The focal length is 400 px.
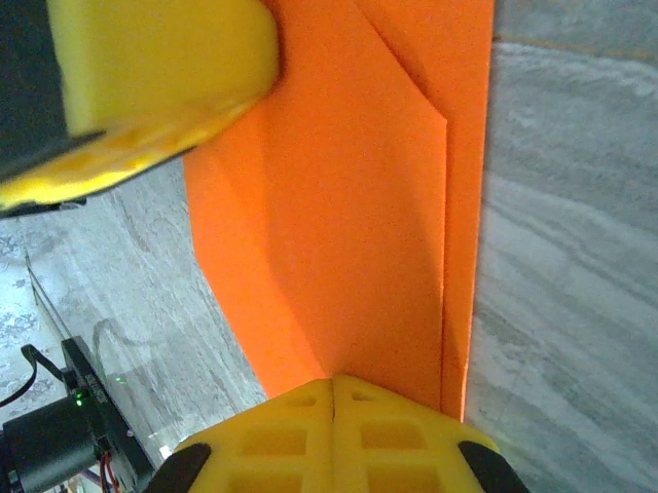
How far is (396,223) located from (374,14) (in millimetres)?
33

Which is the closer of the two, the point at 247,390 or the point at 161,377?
the point at 247,390

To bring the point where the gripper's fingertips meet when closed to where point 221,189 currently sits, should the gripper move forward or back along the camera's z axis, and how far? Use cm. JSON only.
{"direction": "forward", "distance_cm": 1.7}

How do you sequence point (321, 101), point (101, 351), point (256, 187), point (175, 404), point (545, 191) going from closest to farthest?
point (545, 191), point (321, 101), point (256, 187), point (175, 404), point (101, 351)

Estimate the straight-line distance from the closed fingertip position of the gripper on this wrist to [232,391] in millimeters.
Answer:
62

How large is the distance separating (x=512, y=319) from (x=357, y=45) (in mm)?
50

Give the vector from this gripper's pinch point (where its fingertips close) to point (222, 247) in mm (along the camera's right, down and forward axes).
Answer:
(-33, -35, 26)

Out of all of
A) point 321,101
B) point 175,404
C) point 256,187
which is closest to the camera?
point 321,101

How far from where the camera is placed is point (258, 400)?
0.13m

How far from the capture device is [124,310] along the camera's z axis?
0.729 ft

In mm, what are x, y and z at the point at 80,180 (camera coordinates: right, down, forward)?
(-53, -14, 85)

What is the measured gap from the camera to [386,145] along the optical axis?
0.218 feet

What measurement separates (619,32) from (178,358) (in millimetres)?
181

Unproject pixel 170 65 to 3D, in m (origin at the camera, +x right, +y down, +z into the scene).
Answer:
(-0.026, -0.030, 0.066)

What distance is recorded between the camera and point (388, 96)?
2.52 inches

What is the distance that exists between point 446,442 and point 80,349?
0.41 m

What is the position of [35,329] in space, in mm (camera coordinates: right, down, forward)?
(-421, 118, 567)

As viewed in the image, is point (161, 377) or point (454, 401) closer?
point (454, 401)

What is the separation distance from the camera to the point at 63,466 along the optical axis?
305 mm

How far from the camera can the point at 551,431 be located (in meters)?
0.06

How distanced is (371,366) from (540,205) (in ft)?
0.15

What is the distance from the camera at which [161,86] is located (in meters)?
0.07

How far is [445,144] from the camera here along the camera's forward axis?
0.06 metres

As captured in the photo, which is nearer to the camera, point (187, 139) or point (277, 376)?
point (187, 139)

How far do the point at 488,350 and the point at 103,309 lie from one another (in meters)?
0.27

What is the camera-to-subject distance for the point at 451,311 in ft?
0.22

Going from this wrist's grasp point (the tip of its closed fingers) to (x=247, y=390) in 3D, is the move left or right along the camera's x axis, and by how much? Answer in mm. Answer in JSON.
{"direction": "left", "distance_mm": 29}
